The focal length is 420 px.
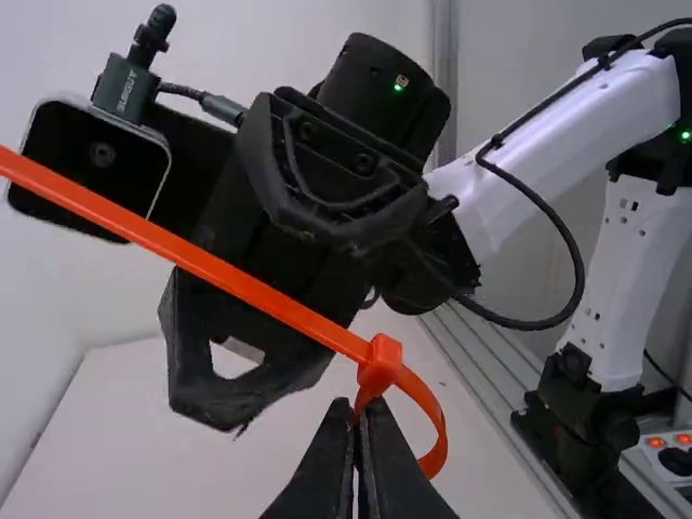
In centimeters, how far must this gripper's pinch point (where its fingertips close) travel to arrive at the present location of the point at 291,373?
3.4

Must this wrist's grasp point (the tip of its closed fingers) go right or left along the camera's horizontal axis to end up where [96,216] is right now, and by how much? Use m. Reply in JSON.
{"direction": "left", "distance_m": 0.051}

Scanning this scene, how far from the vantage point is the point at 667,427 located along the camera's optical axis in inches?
23.62

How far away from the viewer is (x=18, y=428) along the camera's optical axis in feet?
2.105

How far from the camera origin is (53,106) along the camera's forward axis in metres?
0.138

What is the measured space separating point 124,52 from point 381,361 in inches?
32.21

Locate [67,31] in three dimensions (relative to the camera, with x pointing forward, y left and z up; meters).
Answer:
(0.671, 0.462, 0.372)

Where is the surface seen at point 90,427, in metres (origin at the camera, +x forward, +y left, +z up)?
(0.676, 0.429, -0.265)

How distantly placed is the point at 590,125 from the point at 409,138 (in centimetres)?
13.5

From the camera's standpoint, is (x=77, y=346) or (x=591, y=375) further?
(x=77, y=346)

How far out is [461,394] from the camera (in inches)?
26.57

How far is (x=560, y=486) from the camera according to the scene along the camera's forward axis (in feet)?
1.573

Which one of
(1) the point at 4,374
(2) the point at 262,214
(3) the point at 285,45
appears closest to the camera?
(2) the point at 262,214

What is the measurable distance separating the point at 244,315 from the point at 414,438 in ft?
1.712

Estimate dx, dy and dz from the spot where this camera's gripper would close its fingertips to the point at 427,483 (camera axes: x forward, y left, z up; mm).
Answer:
(-36, -10, 4)

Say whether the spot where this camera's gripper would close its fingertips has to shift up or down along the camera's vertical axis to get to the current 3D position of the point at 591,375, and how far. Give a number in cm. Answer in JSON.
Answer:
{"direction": "down", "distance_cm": 7.3}

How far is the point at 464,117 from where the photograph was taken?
88.4 centimetres

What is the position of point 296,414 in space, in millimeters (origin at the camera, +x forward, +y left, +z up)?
(664, 92, -238)

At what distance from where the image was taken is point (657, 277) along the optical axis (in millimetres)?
365

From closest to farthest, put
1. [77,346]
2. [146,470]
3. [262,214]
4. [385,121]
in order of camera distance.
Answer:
[262,214], [385,121], [146,470], [77,346]

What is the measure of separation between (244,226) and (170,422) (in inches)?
25.05

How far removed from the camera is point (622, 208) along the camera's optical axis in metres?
0.363

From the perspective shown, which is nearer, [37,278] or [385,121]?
[385,121]

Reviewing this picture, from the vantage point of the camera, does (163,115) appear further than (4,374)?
No

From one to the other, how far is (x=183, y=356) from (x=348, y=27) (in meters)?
0.805

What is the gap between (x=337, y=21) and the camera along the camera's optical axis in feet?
2.485

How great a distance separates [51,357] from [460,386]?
0.731 metres
